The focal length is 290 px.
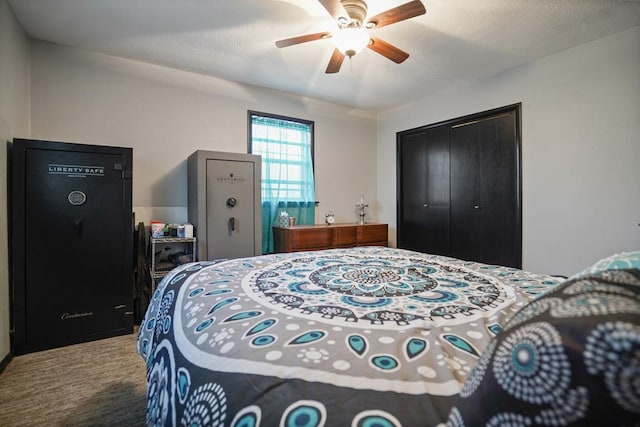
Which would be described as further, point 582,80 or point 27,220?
point 582,80

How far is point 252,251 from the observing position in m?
3.15

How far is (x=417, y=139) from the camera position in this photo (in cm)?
435

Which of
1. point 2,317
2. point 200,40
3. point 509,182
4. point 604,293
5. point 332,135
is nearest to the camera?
point 604,293

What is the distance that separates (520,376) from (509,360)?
24 mm

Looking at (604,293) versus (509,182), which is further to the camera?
(509,182)

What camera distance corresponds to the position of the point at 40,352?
2217 millimetres

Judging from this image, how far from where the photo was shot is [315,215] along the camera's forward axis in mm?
4328

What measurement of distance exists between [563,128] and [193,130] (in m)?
3.96

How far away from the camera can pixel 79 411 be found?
5.15ft

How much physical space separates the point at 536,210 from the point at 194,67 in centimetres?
405

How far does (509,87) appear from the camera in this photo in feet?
10.8

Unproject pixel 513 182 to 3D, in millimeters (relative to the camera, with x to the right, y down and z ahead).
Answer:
(2202, -353, 3287)

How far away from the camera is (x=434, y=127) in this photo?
13.5ft

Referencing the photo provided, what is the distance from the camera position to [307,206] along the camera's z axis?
421cm

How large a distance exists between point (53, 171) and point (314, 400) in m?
2.79

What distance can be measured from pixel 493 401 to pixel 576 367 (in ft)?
0.35

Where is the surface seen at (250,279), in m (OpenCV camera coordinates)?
(-0.32, 0.31, 1.35)

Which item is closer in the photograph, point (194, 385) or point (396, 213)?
point (194, 385)

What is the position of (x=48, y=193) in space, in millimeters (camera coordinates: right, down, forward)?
(-2124, -156, 2260)

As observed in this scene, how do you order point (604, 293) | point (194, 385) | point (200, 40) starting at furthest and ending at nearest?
point (200, 40)
point (194, 385)
point (604, 293)

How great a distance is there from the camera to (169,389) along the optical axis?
784mm

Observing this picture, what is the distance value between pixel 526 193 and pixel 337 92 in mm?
2603
